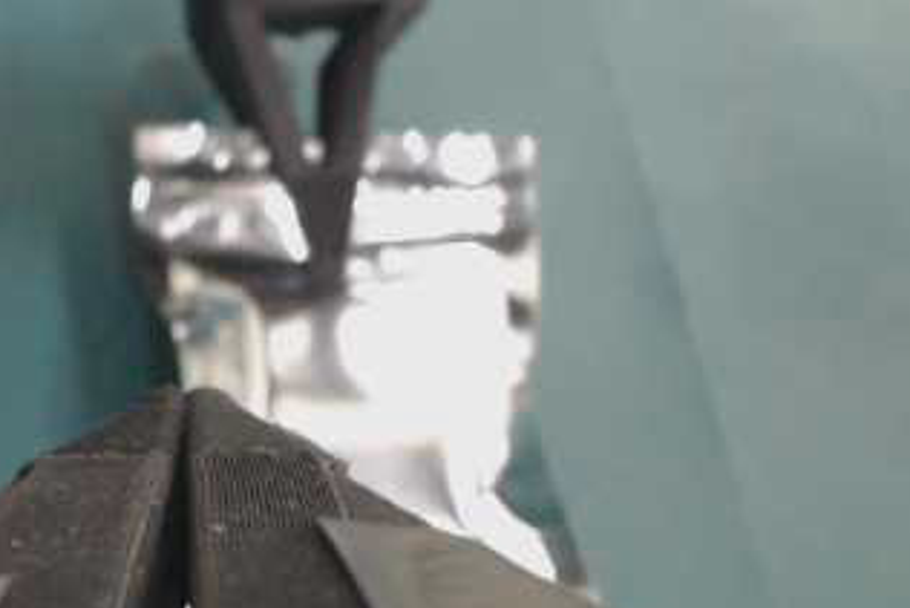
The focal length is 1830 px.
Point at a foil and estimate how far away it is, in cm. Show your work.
Pixel: (395, 367)
Edge pixels: (179, 371), (537, 332)
Apparent size = sqrt((537 - 179)^2 + (371 - 332)^2) = 360 px
Actual size: about 10.5 cm
Distance from the camera = focal length * actual size / apparent size = 1830 * 10.5 / 360 = 53.4 cm
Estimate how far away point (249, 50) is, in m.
0.478
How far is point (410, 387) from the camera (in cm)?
50.4
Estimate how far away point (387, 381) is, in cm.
50.3
